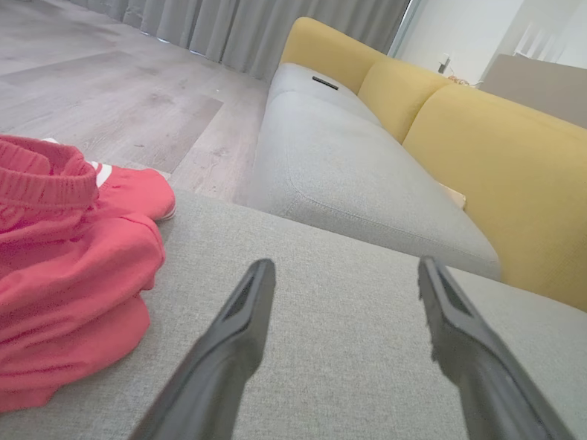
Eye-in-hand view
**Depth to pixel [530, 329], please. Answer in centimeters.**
Approximately 43.3cm.

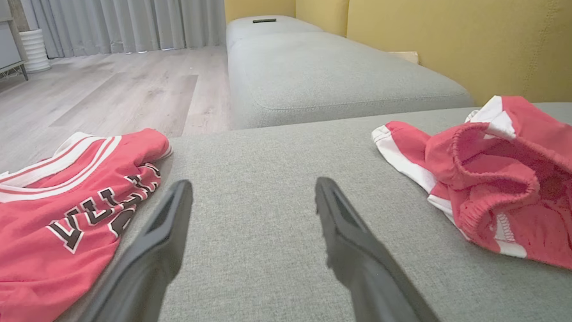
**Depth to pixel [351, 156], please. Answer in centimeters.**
Approximately 39.3cm.

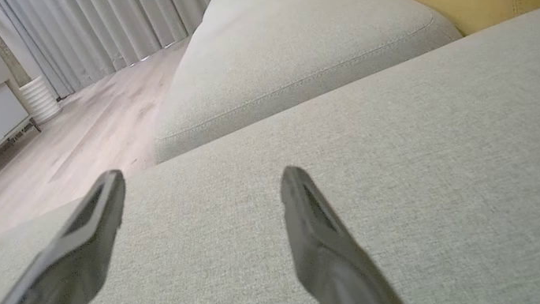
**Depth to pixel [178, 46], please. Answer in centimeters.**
Approximately 355.2cm.

